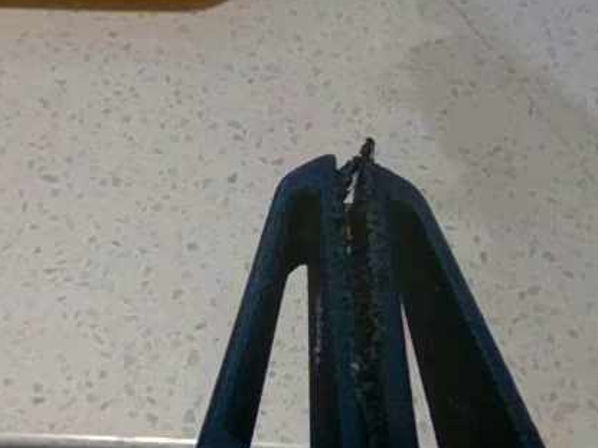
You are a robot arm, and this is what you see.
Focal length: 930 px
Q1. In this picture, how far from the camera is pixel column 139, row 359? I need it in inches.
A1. roughly 11.5 inches

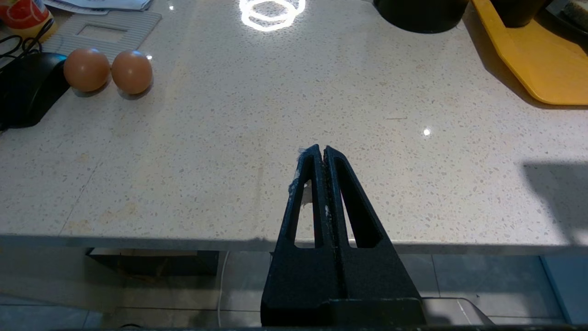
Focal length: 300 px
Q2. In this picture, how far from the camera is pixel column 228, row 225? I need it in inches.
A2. roughly 11.3 inches

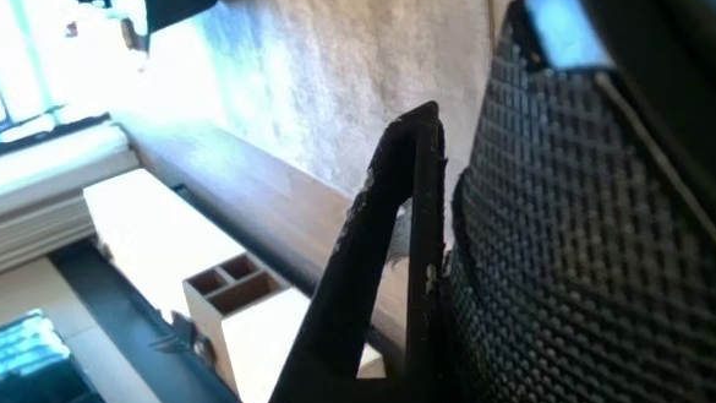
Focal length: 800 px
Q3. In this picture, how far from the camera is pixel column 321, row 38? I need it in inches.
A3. roughly 94.9 inches

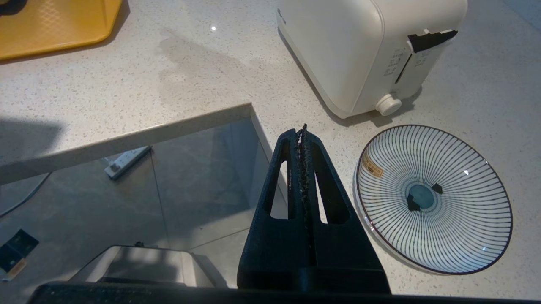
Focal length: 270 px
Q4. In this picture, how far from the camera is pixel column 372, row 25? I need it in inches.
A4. roughly 10.2 inches

